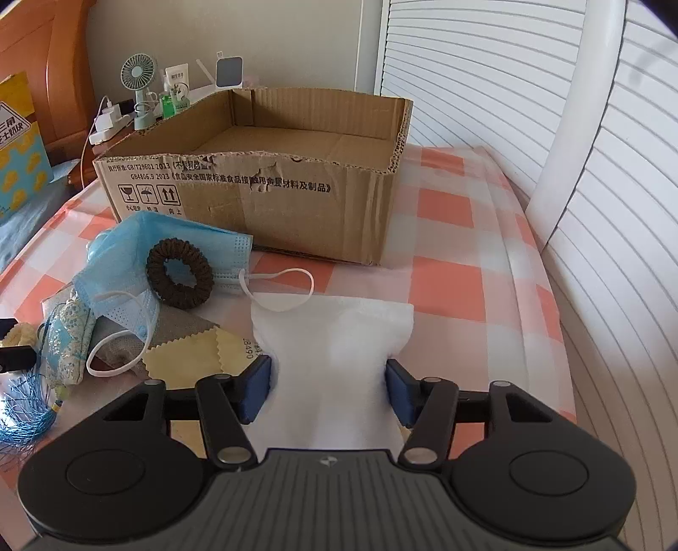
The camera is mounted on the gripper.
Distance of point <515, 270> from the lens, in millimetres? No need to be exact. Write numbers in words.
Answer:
Two hundred thirty-two millimetres
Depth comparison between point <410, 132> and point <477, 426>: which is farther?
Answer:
Point <410, 132>
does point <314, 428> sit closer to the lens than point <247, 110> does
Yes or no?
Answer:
Yes
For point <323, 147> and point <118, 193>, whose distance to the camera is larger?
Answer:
Point <323, 147>
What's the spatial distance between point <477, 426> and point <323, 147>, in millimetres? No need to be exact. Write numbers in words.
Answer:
Three hundred twenty-seven millimetres
